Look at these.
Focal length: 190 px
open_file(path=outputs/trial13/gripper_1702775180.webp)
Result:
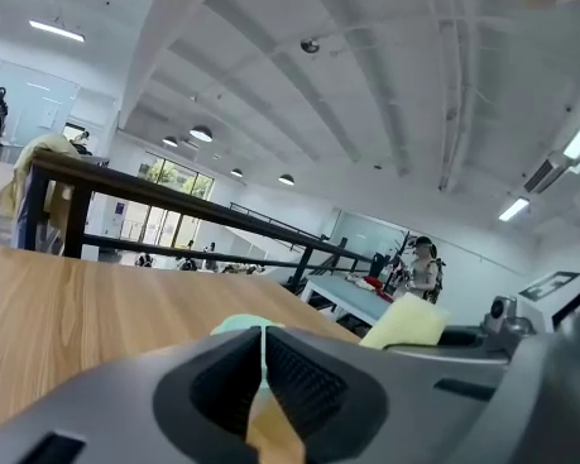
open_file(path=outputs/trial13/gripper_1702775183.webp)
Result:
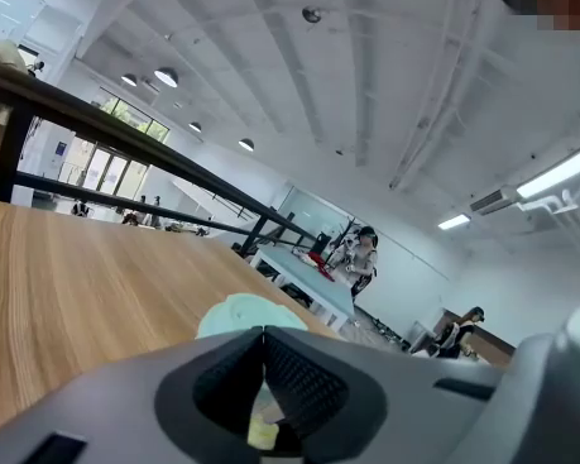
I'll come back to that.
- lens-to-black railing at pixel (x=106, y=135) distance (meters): 0.34
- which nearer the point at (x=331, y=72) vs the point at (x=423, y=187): point at (x=331, y=72)
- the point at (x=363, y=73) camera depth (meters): 2.40
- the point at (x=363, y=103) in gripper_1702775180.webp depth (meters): 3.03
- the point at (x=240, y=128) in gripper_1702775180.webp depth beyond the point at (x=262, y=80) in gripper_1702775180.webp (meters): 1.77
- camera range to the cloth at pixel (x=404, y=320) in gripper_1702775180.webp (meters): 0.15
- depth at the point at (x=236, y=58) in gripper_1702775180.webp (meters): 2.60
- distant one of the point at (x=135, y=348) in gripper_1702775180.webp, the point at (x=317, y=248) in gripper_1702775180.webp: point at (x=317, y=248) in gripper_1702775180.webp
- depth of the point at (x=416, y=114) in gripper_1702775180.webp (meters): 2.71
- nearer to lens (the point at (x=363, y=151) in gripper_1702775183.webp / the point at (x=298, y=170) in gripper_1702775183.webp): point at (x=363, y=151) in gripper_1702775183.webp
